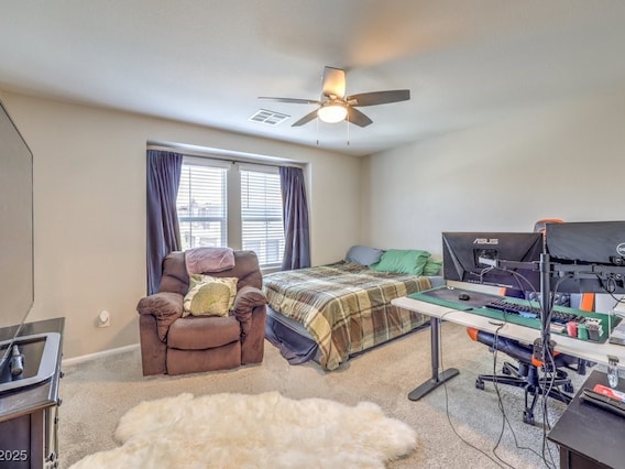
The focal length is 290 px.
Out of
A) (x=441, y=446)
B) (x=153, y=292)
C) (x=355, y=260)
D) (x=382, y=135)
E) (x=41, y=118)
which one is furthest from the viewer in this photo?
(x=355, y=260)

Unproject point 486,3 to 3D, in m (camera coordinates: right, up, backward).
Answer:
(0.95, 1.26, -1.57)

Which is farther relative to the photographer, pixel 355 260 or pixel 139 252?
pixel 355 260

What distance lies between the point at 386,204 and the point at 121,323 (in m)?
3.85

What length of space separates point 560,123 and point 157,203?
4.33 m

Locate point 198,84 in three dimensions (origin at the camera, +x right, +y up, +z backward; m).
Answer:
(-0.95, 1.25, -2.44)

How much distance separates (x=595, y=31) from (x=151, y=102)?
344 centimetres

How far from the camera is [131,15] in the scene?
1.65 m

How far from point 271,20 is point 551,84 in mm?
2407

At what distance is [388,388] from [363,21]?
2.52 meters

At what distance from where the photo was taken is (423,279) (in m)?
3.57

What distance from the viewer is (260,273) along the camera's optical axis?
3.38 metres

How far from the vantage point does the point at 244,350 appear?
2638 mm

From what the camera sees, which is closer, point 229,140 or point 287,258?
point 229,140

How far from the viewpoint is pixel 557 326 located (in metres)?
1.61

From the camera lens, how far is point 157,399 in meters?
2.13

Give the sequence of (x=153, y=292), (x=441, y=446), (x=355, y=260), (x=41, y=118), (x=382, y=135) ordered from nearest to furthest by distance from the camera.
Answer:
(x=441, y=446), (x=41, y=118), (x=153, y=292), (x=382, y=135), (x=355, y=260)

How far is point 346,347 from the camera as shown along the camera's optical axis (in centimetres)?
263

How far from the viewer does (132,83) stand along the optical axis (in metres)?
2.41

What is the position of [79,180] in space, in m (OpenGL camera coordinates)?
(-2.21, 0.52, -2.80)

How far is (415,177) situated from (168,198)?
3319 millimetres

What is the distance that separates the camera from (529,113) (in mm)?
3081

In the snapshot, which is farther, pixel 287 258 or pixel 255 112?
pixel 287 258
